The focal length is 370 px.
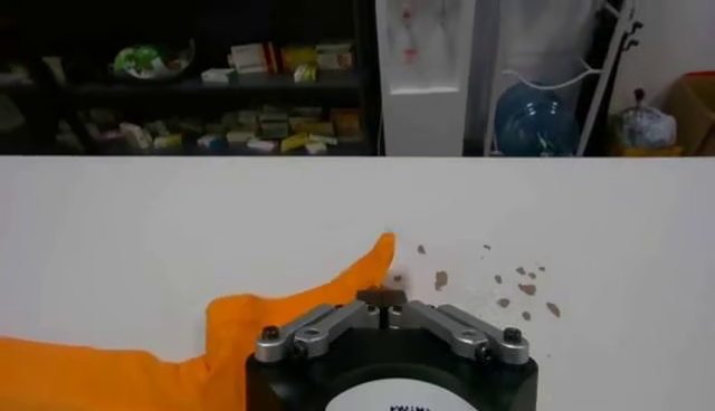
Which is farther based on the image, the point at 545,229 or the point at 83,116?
the point at 83,116

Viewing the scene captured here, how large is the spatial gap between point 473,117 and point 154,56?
136.0 cm

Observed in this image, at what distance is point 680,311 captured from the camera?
219 mm

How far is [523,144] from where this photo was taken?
52.50 inches

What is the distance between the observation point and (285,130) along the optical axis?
170.3cm

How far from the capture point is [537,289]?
240 mm

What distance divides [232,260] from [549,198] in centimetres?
26.0

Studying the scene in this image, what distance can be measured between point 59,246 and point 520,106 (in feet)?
4.522

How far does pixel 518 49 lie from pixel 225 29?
1229mm

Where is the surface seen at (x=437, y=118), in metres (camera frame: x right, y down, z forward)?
(0.271, -0.324, 1.324)

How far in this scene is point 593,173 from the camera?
0.320 meters

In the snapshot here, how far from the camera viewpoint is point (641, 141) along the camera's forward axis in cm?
133.9

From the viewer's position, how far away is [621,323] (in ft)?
0.711

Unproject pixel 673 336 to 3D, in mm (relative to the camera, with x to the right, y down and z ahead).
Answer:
(176, 72, 208)

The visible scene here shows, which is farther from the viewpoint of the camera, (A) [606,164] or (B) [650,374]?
(A) [606,164]

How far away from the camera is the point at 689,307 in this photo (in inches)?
8.63

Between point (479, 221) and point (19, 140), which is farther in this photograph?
point (19, 140)

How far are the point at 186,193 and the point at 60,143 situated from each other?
2285 millimetres

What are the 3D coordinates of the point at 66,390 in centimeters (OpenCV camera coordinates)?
(-17.5, 10.7, 21.7)

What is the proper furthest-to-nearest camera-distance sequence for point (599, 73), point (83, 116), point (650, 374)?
point (83, 116) → point (599, 73) → point (650, 374)

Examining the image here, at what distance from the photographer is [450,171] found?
34.5cm

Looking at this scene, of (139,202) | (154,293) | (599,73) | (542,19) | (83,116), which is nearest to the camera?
(154,293)

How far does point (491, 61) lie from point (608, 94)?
0.447m
